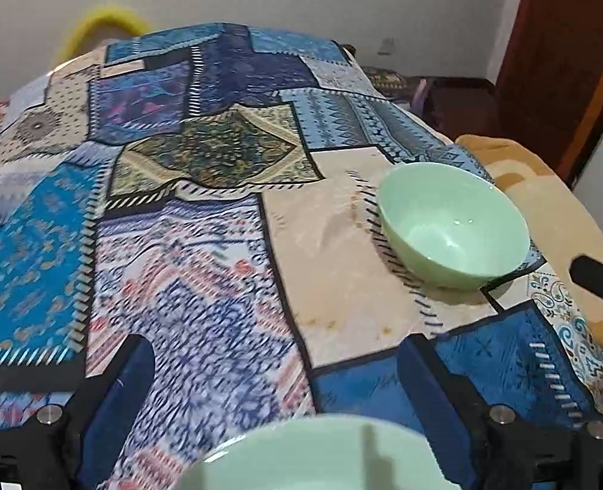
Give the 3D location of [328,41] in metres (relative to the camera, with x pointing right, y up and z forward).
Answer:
(0.066, 0.449, 0.723)

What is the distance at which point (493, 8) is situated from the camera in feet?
5.232

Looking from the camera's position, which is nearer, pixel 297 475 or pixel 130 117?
pixel 297 475

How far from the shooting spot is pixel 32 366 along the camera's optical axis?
0.222 m

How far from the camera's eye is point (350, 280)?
0.959 ft

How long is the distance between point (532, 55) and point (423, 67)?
66.9cm

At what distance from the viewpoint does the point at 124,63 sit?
0.584 m

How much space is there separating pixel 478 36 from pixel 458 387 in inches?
90.76

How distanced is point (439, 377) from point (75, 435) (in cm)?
9.0

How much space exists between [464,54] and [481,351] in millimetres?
2125

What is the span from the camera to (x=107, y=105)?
533mm

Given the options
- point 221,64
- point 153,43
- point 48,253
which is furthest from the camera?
point 153,43

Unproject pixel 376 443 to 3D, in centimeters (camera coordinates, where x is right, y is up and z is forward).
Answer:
(4.3, -10.9, 18.0)

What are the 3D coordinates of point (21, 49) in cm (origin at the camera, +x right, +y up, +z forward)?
(-104.1, 74.4, 93.6)

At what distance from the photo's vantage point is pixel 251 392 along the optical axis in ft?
0.697

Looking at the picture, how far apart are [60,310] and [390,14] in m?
1.786

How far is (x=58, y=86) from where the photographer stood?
55.5 centimetres

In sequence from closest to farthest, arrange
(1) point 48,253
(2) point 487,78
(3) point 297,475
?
1. (3) point 297,475
2. (1) point 48,253
3. (2) point 487,78

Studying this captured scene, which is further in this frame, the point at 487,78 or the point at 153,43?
the point at 487,78

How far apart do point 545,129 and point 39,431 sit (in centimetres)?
221.3

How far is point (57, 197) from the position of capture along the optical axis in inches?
13.59

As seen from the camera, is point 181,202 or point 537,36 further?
point 537,36

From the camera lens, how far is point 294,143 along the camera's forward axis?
0.461 m
